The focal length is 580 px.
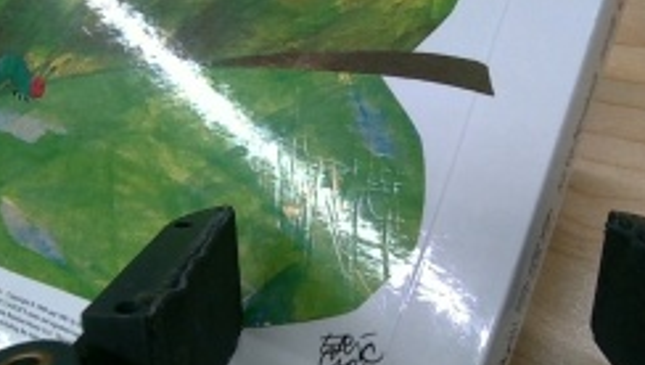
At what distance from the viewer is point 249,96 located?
0.367 ft

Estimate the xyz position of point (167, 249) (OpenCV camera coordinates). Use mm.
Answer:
(-21, 9, 79)

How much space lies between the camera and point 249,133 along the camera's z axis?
110 mm

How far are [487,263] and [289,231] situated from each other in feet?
0.112

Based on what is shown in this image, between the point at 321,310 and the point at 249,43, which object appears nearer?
the point at 321,310

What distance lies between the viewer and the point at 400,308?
0.092 meters

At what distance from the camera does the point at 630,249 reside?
0.254 ft

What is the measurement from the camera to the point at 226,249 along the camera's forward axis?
0.279 feet

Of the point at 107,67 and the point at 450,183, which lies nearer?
the point at 450,183

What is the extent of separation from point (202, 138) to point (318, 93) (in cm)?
2.3

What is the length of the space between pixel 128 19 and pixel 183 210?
44 mm

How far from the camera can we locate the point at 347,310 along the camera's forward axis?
9.4 centimetres

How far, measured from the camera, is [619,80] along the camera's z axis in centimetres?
14.9

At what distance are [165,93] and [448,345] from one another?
7.3cm

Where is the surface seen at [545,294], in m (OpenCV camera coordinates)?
(0.049, 0.024, 0.120)

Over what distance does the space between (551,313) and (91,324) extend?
9.2 cm

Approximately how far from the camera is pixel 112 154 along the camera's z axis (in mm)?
112

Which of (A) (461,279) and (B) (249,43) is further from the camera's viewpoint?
(B) (249,43)

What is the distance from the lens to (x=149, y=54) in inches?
4.78

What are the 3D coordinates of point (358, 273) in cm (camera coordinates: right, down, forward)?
(0.6, 1.5, 9.6)
